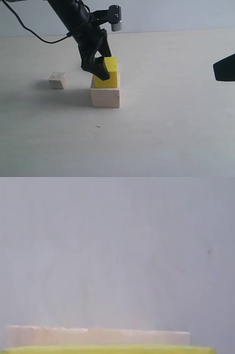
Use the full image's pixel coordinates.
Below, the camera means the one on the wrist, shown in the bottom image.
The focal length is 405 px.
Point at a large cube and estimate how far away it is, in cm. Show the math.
Location: (98, 335)
Opposite edges: (7, 336), (190, 336)
Size in pixels = 190 - 7 = 183 px
True size ≈ 7.8 cm
Distance = focal length × true size / size in pixels = 405 × 7.8 / 183 = 17.3 cm
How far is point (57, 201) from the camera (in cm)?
24.9
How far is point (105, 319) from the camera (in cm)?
24.7
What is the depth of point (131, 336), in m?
0.174
